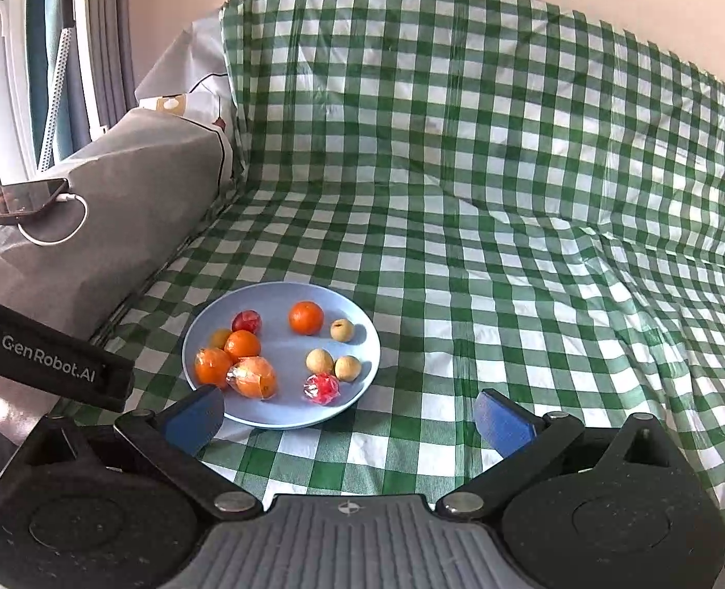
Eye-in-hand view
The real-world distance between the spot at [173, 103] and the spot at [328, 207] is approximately 37.2 centimeters.
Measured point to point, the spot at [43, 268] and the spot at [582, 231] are 76.7 centimeters apart.
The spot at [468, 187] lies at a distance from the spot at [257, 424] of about 55.4 centimeters.
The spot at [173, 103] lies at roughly 61.1 centimeters from the camera.
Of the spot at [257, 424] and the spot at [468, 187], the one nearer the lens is the spot at [257, 424].
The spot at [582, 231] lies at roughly 59.7 centimeters from the camera.
